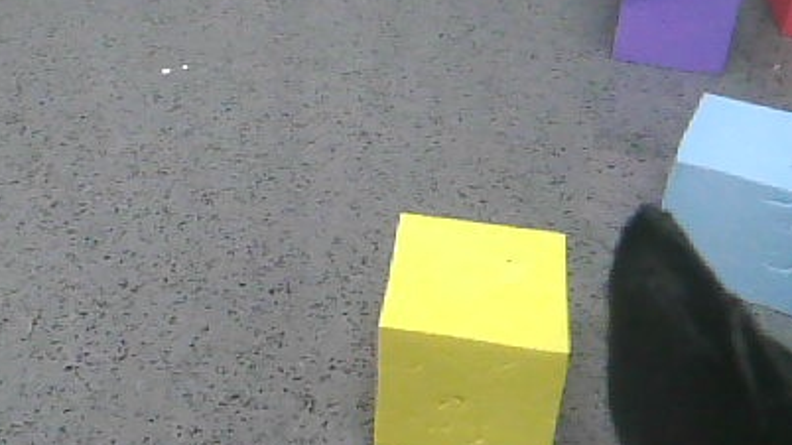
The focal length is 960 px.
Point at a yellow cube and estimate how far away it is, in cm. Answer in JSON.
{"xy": [473, 316], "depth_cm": 31.5}
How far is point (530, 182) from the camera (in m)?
0.48
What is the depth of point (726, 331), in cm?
8.2
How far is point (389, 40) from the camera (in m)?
0.60
